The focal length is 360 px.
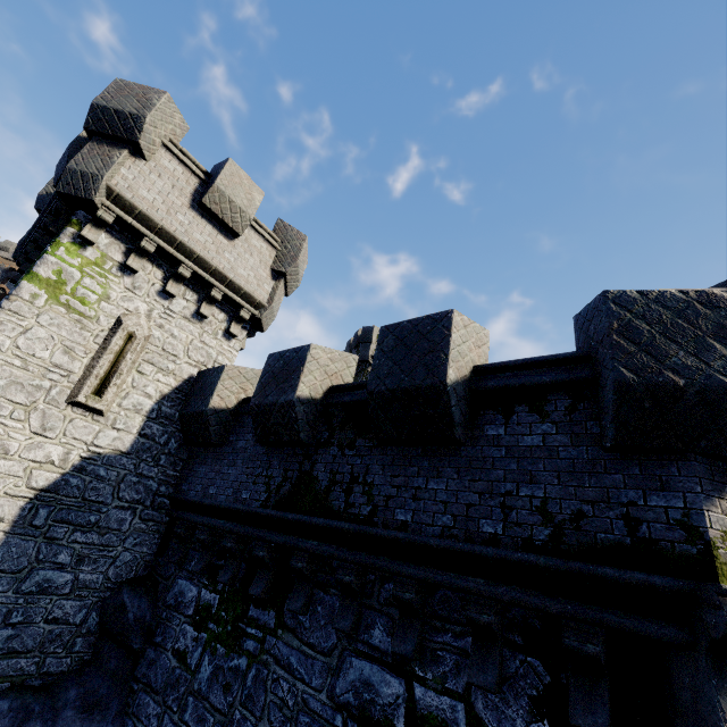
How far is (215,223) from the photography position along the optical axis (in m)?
10.4

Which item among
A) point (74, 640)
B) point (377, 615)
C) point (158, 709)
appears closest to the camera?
point (377, 615)

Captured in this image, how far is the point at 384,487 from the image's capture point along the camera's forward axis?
5.43m

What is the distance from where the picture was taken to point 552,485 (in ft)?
13.6

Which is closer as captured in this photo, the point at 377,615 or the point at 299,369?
the point at 377,615

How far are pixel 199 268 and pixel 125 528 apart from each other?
261 inches

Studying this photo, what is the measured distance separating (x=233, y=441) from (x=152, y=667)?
178 inches

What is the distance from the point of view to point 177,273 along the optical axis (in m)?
9.55

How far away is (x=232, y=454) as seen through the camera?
820cm

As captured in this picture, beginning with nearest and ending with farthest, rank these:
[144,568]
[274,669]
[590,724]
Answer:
[590,724]
[274,669]
[144,568]

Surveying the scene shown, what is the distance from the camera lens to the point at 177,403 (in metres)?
9.38

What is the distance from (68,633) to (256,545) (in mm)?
4336

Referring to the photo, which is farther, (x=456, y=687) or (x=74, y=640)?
(x=74, y=640)

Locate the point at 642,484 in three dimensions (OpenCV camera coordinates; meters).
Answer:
(2.81, 1.22, 3.67)

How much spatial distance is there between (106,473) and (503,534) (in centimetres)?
819

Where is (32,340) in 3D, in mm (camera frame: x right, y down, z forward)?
(-6654, -468, 7305)

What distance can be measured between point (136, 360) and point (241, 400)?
2.61m

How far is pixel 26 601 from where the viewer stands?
6.73 metres

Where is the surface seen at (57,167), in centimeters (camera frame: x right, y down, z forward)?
(-882, -564, 1047)

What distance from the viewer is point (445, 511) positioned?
471cm

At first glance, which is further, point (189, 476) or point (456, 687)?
point (189, 476)

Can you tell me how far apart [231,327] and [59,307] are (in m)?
3.94

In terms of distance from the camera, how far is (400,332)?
577 centimetres
